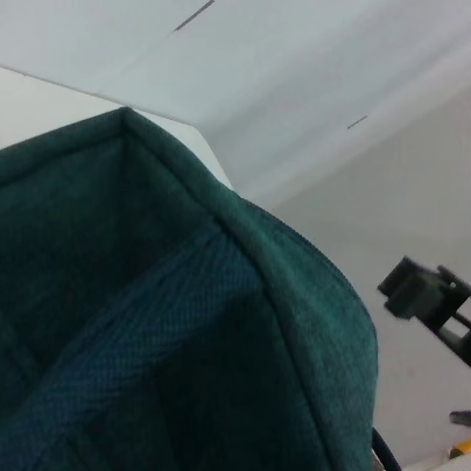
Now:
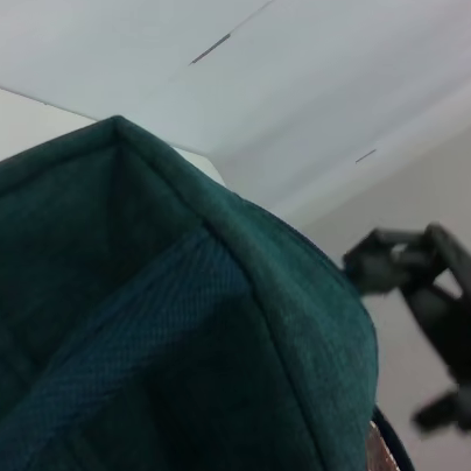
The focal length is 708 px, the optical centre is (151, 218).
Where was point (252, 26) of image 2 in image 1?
out of view
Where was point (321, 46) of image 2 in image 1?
[308, 11]
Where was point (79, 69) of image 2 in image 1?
[58, 39]
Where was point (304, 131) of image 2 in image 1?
[292, 99]
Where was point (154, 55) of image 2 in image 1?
[136, 23]
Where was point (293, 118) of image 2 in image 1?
[280, 86]
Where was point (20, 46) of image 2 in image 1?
out of view
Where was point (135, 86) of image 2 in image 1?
[117, 56]
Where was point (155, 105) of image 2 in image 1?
[139, 75]
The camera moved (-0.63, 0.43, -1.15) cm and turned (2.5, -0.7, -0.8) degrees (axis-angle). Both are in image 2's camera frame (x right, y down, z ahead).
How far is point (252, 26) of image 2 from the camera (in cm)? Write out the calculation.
In image 1: out of view, so can't triangulate
Depth ≈ 64.6 cm
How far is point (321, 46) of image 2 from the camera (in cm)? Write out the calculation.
In image 1: (308, 11)
Lens distortion: small
Corrected for the turn = (308, 11) rotated by (-2.5, 0.7, 0.8) degrees = (318, 46)
Parallax in x = 318 − 321 = -3 px, too small to triangulate
Depth ≈ 75.7 cm
